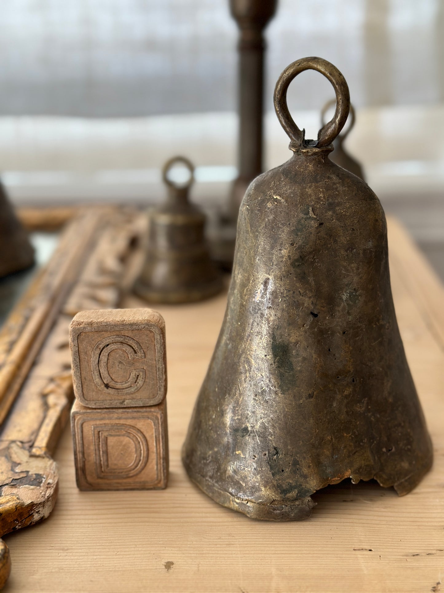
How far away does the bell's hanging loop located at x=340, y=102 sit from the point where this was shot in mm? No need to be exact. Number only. 341
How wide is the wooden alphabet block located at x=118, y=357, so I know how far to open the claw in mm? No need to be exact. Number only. 35
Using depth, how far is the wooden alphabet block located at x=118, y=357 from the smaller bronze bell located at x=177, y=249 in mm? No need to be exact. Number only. 197
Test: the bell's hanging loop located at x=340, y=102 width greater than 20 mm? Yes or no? yes
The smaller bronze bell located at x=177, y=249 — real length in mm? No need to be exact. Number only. 81
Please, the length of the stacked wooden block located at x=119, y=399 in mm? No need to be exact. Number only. 65
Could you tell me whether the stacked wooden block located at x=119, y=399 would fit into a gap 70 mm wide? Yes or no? yes
